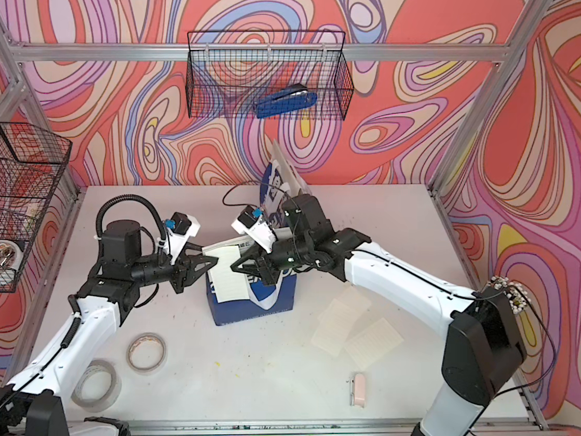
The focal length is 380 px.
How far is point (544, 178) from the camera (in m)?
0.822
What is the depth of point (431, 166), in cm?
121.3
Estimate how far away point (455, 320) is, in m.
0.473
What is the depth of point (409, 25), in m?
0.888
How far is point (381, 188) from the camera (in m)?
1.256
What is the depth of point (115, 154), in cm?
116.8
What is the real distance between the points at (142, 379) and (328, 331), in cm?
45.0
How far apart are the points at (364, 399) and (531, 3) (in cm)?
92.7
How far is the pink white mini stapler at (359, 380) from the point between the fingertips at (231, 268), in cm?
36.8
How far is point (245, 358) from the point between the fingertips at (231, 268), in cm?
24.0
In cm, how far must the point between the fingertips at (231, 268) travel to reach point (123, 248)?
24.5
